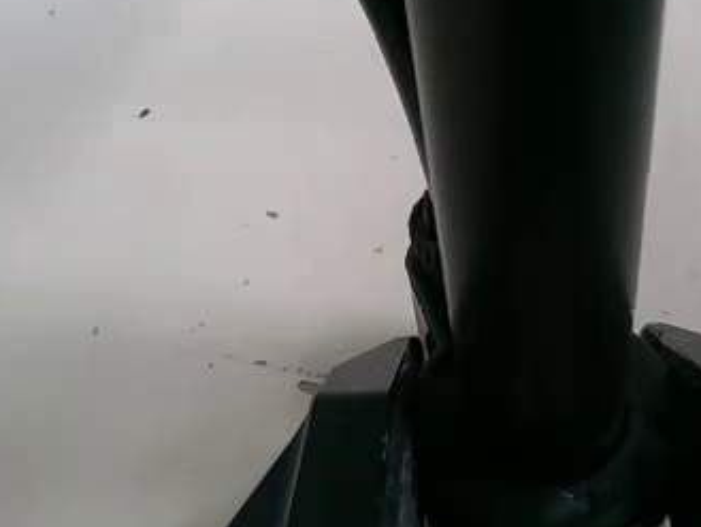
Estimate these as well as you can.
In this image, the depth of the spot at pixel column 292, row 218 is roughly 0.138 meters.
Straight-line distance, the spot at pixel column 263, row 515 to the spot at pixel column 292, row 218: 0.076 meters.
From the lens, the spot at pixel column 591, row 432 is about 0.072 meters away.
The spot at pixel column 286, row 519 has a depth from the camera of 0.066 meters.
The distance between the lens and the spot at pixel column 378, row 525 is 0.063 meters.
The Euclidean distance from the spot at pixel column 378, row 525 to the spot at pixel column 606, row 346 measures 0.024 meters.
